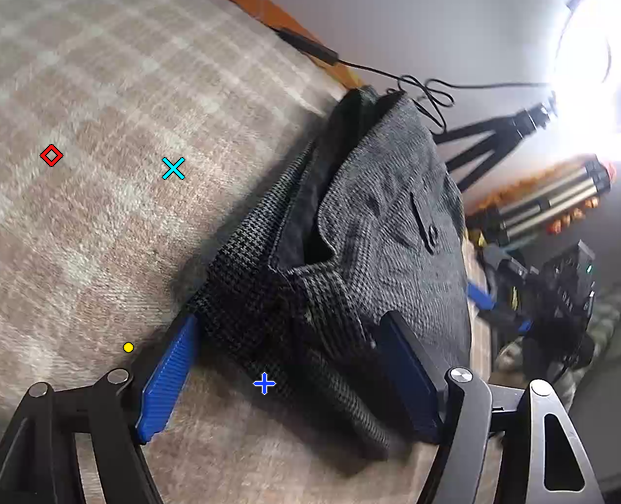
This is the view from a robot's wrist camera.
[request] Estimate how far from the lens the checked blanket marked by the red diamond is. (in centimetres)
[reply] 8.2 centimetres
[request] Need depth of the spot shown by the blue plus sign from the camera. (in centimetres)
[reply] 12.8 centimetres
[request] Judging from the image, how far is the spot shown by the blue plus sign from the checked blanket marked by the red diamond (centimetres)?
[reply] 14.0 centimetres
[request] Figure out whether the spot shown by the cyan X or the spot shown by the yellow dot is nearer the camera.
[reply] The spot shown by the yellow dot
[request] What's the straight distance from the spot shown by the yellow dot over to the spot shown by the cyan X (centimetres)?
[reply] 8.4 centimetres
